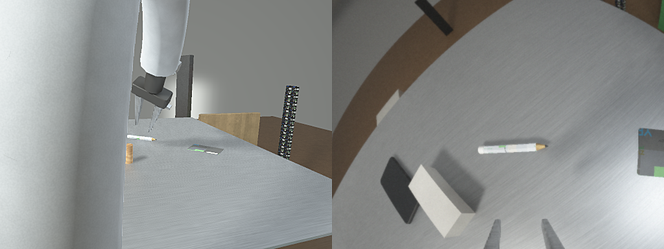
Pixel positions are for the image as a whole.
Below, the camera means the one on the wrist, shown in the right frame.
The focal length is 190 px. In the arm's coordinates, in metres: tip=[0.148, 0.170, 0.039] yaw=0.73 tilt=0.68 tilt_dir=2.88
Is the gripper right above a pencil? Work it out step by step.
Pencil: at (511, 148)
Spot straight below the gripper: (539, 218)
Gap right in the image ~ -0.031 m
Gap up in the image ~ 0.083 m
Image right, in the arm's axes = (cos(yaw), sin(yaw)) = (cos(0.73), sin(0.73)) = (0.745, 0.667)
Image up, in the arm's axes = (-sin(yaw), cos(yaw)) = (-0.667, 0.745)
Move = gap right * image right + gap up * image up = -0.031 * (0.745, 0.667) + 0.083 * (-0.667, 0.745) = (-0.078, 0.041) m
New position = tip + move = (0.148, 0.170) + (-0.078, 0.041) = (0.070, 0.211) m
Length of the move = sqrt((-0.078)**2 + 0.041**2) = 0.088 m
Lined up (within 0.02 m)? 0.088 >= 0.02, so no
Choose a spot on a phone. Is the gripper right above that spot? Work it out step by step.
Phone: at (400, 190)
Spot straight below the gripper: (539, 218)
Gap right in the image ~ -0.249 m
Gap up in the image ~ 0.026 m
Image right, in the arm's axes = (cos(yaw), sin(yaw)) = (cos(0.73), sin(0.73)) = (0.745, 0.667)
Image up, in the arm's axes = (-sin(yaw), cos(yaw)) = (-0.667, 0.745)
Move = gap right * image right + gap up * image up = -0.249 * (0.745, 0.667) + 0.026 * (-0.667, 0.745) = (-0.203, -0.147) m
New position = tip + move = (0.148, 0.170) + (-0.203, -0.147) = (-0.055, 0.023) m
Length of the move = sqrt((-0.203)**2 + (-0.147)**2) = 0.251 m
Lined up (within 0.02 m)? 0.251 >= 0.02, so no
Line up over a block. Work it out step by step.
Block: at (440, 202)
Spot straight below the gripper: (539, 218)
Gap right in the image ~ -0.118 m
Gap up in the image ~ 0.015 m
Image right, in the arm's axes = (cos(yaw), sin(yaw)) = (cos(0.73), sin(0.73)) = (0.745, 0.667)
Image up, in the arm's axes = (-sin(yaw), cos(yaw)) = (-0.667, 0.745)
Move = gap right * image right + gap up * image up = -0.118 * (0.745, 0.667) + 0.015 * (-0.667, 0.745) = (-0.098, -0.068) m
New position = tip + move = (0.148, 0.170) + (-0.098, -0.068) = (0.050, 0.102) m
Length of the move = sqrt((-0.098)**2 + (-0.068)**2) = 0.119 m
Lined up before moving (within 0.02 m)? 0.119 >= 0.02, so no
